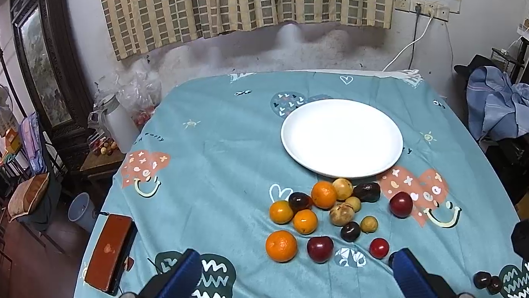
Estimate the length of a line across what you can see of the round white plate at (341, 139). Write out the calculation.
True size ~ 25.9 cm
Edge pixels: (280, 134), (403, 143)
Size in pixels = sqrt((403 - 280)**2 + (143 - 134)**2) = 123 px
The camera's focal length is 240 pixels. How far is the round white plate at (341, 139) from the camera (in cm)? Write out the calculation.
Depth = focal length * true size / size in pixels = 240 * 25.9 / 123 = 50.5 cm
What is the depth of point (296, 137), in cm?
50.3
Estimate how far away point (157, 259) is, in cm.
31.3
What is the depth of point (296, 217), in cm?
35.6
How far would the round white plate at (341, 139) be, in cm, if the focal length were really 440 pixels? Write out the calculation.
Depth = focal length * true size / size in pixels = 440 * 25.9 / 123 = 92.7 cm
